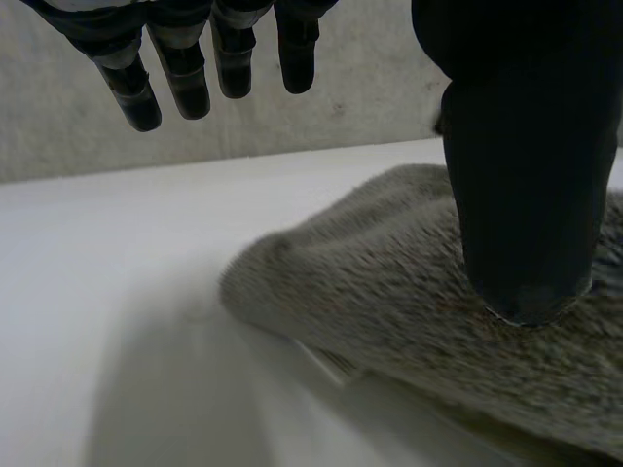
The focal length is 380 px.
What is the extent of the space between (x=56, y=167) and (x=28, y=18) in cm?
19.9

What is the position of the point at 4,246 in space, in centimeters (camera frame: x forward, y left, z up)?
(32.3, 26.3, -0.8)

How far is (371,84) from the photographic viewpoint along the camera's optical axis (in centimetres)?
71.2

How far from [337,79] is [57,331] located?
1.999 ft

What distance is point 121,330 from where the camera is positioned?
0.21m

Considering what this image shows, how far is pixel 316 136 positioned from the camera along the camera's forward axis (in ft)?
2.33

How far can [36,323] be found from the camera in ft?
0.73

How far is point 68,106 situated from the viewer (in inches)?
21.90

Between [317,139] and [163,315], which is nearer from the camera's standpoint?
[163,315]

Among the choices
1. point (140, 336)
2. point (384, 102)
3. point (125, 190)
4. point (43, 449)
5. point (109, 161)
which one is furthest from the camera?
point (384, 102)

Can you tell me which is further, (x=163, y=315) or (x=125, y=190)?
(x=125, y=190)

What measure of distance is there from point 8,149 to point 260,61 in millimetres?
398

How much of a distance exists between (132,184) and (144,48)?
21.4cm

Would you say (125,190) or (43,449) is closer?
(43,449)

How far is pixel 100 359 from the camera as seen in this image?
7.56 inches

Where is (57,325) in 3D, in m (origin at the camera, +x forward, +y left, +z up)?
(0.220, 0.148, -0.052)

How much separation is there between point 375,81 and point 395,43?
75mm

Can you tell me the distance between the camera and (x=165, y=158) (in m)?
0.63

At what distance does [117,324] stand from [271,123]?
0.52m

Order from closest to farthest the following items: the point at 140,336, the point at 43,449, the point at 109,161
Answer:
the point at 43,449 < the point at 140,336 < the point at 109,161

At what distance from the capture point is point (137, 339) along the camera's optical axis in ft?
0.68

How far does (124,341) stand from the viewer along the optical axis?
0.20m

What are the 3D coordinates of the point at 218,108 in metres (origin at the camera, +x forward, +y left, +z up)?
(0.632, 0.156, 0.213)
